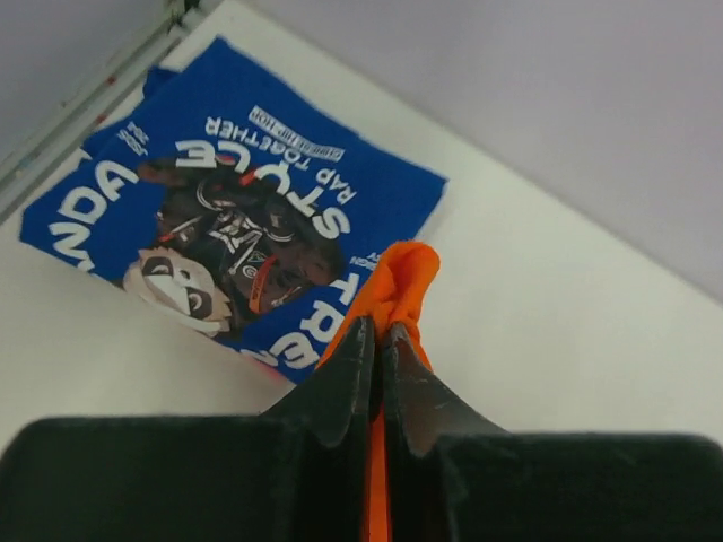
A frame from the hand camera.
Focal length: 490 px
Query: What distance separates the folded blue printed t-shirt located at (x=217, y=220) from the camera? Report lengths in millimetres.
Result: 389 millimetres
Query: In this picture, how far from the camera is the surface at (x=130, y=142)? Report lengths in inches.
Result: 15.5 inches
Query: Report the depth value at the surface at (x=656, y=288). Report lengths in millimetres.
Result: 539 millimetres
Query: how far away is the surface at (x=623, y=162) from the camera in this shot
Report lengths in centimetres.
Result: 46.6 centimetres
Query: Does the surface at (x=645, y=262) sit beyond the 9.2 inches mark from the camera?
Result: yes
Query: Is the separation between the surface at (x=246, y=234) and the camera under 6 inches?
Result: no
